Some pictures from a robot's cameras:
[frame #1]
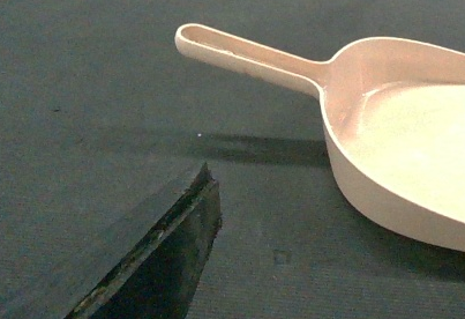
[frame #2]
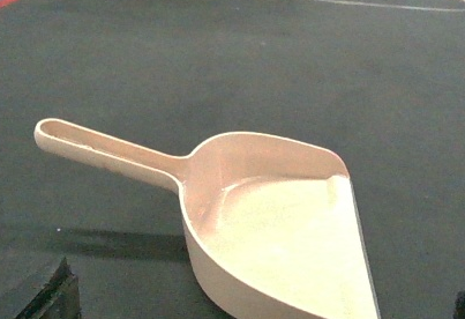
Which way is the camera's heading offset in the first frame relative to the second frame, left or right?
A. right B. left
B
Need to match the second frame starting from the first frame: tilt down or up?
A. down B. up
B
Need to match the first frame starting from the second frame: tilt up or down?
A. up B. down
B
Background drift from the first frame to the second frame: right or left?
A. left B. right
A
